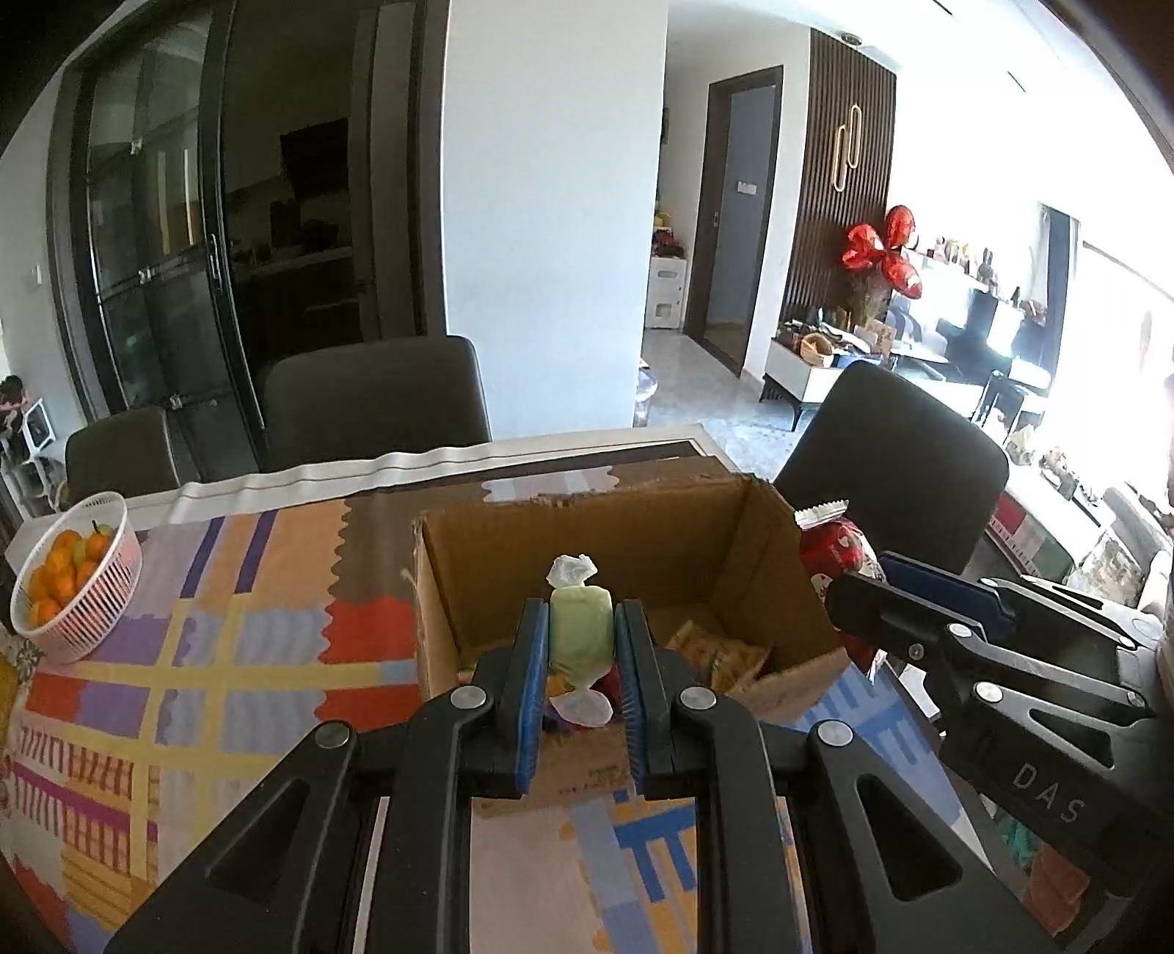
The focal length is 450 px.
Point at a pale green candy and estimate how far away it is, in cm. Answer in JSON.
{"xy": [580, 610], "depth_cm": 11.9}
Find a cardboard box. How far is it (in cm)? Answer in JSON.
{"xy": [706, 551], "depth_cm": 34.2}
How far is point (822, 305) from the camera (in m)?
2.177
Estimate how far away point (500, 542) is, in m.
0.278
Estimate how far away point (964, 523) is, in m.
0.504
